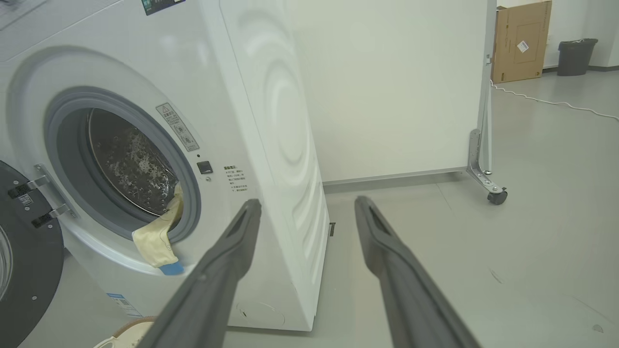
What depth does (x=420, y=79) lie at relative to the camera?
0.898 metres

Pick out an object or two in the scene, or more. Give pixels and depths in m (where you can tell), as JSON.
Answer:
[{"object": "cardboard box", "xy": [521, 40], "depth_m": 1.867}, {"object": "caster", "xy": [496, 195], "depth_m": 0.844}, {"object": "white cable", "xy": [547, 101]}, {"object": "dark bin", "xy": [575, 57]}]

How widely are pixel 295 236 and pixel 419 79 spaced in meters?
0.769

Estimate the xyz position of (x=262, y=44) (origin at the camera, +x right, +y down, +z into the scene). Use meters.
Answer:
(-0.081, -0.232, 0.426)

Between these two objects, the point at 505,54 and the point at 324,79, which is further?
the point at 505,54

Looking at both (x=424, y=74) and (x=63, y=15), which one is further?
(x=424, y=74)

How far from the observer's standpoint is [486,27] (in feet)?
2.674

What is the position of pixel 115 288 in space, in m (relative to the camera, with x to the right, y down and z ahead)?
(-0.527, 0.318, 0.628)

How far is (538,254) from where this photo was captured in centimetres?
64.8

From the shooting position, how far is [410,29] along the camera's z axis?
833 mm

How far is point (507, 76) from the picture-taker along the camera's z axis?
1.899m

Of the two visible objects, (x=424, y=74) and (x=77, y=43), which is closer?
(x=77, y=43)

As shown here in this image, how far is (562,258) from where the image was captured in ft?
2.035

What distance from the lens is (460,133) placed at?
96.8 cm

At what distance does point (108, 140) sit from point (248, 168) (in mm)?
420

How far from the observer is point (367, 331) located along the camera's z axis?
1.852 ft

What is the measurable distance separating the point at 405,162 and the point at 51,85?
1.089 meters

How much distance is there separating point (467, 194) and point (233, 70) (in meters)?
0.999
